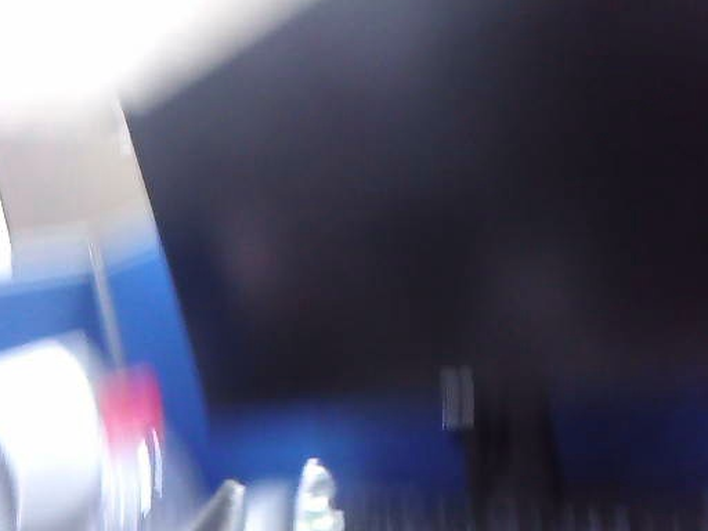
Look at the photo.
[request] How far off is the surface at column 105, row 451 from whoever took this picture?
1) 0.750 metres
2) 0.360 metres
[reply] 1
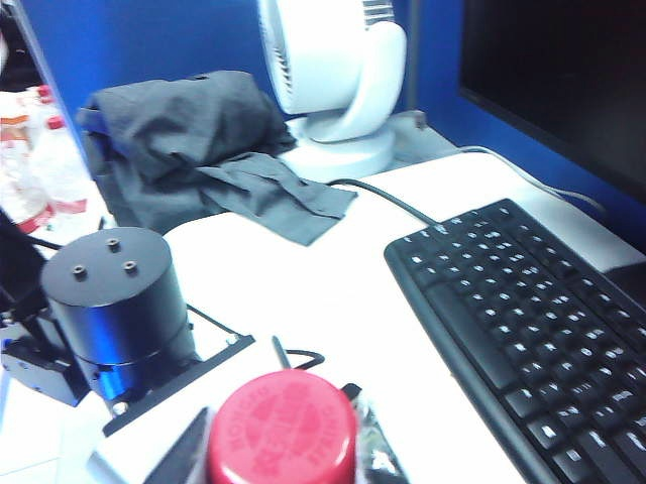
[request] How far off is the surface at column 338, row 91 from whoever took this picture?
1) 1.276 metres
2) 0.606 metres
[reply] 2
